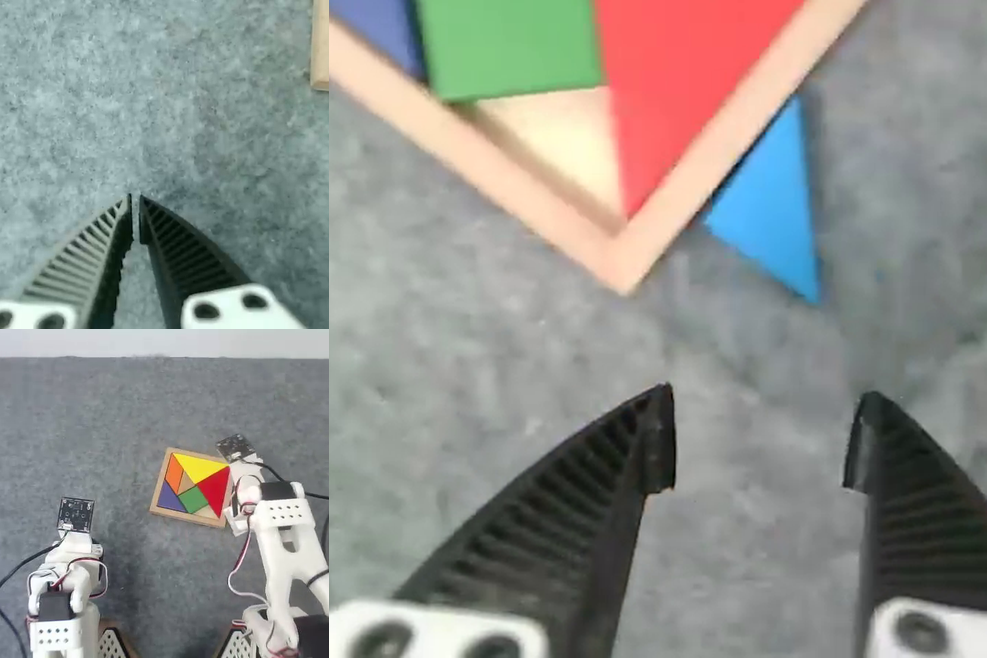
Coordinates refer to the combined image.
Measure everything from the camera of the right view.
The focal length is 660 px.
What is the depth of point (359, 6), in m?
0.14
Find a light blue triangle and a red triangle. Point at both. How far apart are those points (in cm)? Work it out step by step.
Light blue triangle: at (769, 204), depth ≈ 15.3 cm
Red triangle: at (696, 43), depth ≈ 14.3 cm
Offset across the image ≈ 3.7 cm
Depth offset = 15.3 − 14.3 = 1.0 cm
Straight-line distance = √(offset across the image² + depth offset²) = √(3.7² + 1.0²) = 3.8 cm
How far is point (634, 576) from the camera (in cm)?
18.4
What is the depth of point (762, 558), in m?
0.18
